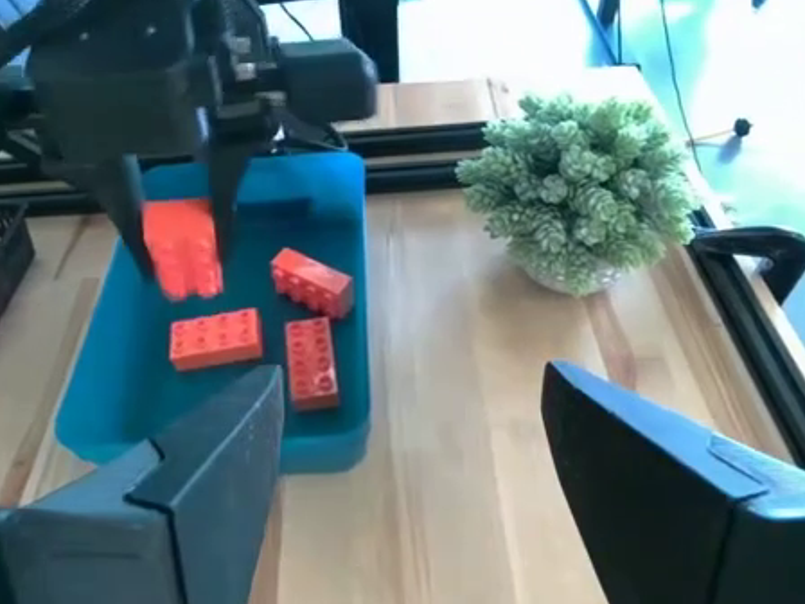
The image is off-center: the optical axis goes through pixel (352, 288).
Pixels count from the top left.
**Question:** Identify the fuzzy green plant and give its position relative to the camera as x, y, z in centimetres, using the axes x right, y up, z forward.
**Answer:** [13.5, 6.2, 36.7]

